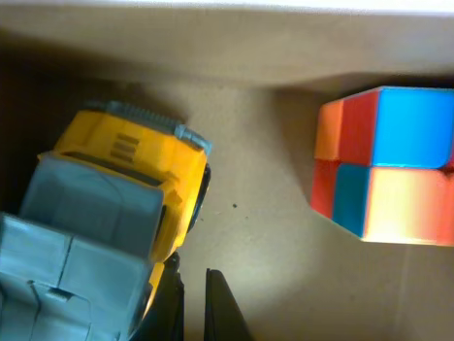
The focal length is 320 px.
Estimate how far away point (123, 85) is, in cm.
15.1
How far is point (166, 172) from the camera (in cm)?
10.9
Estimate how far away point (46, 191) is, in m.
0.090
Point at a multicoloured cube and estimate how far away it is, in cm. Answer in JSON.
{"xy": [406, 171], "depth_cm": 10.0}
